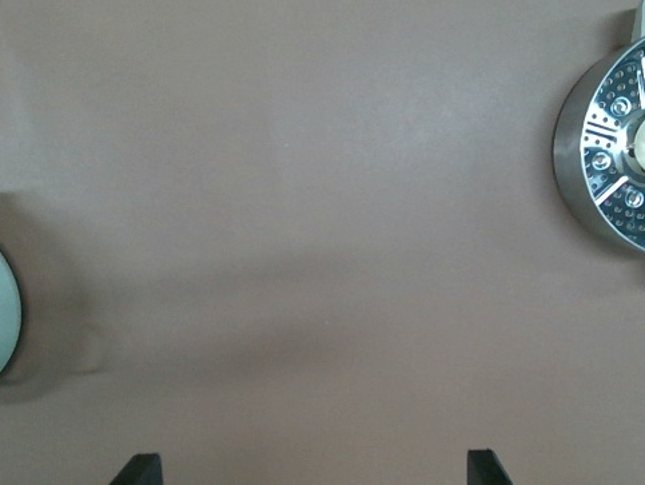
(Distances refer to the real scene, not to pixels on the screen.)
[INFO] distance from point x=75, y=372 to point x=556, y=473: 61.5 cm
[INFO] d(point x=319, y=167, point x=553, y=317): 32.8 cm
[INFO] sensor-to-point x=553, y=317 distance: 59.8 cm
